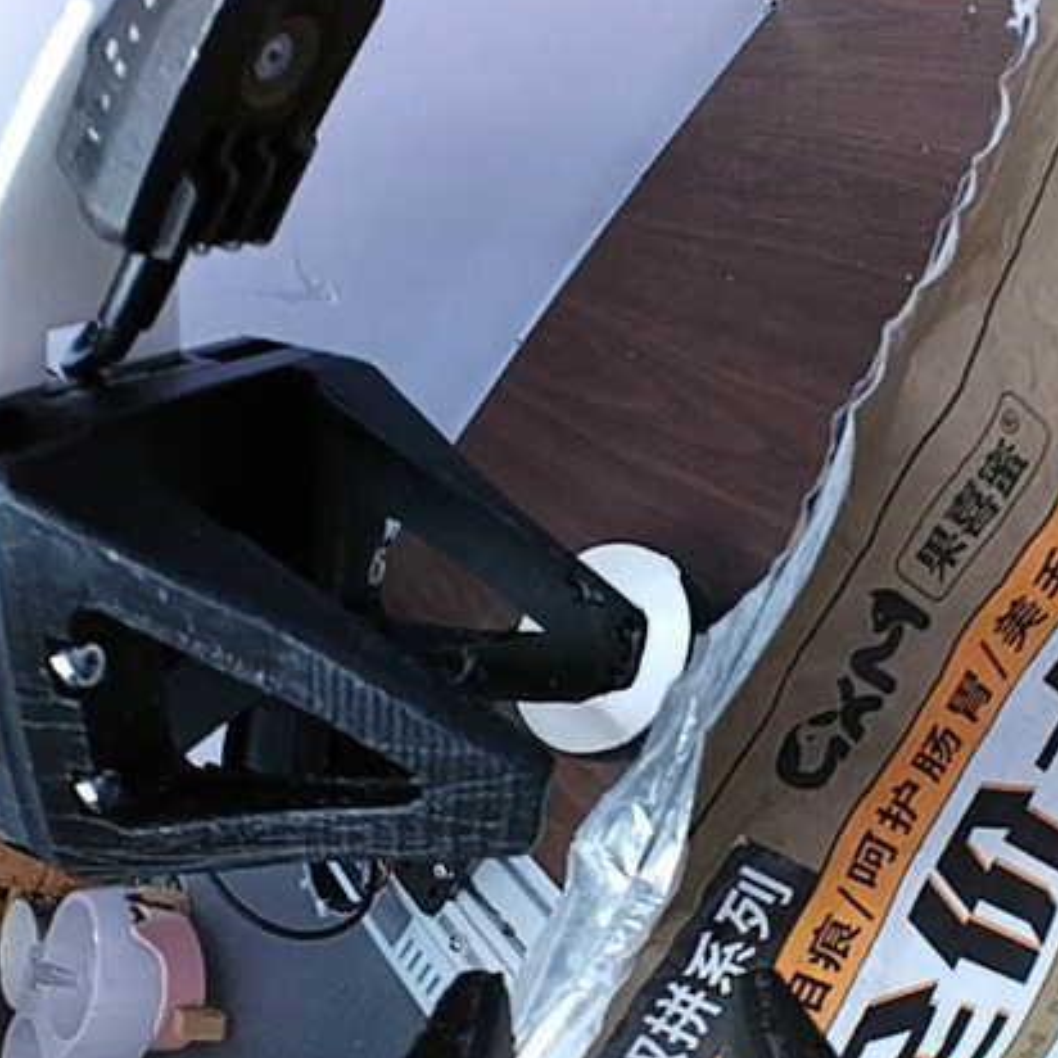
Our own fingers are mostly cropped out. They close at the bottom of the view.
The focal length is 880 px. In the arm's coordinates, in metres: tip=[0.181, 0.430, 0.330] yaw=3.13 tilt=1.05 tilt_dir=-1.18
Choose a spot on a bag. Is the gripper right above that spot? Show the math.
Bag: at (959, 779)
Going straight down, the gripper lands at: (856, 987)
Error right in the image ≈ 0.025 m
Error up in the image ≈ 0.039 m
Image right, in the arm's axes = (cos(yaw), sin(yaw)) = (cos(3.13), sin(3.13)) = (-1.000, 0.012)
Image up, in the arm's axes = (-sin(yaw), cos(yaw)) = (-0.012, -1.000)
Move = error right × image right + error up × image up = 0.025 × (-1.000, 0.012) + 0.039 × (-0.012, -1.000) = (-0.025, -0.039) m
Target = tip + move = (0.181, 0.430) + (-0.025, -0.039) = (0.156, 0.391) m
Length of the move = √((-0.025)² + (-0.039)²) = 0.046 m
Lined up (within 0.02 m)? 0.046 ≥ 0.02, so no
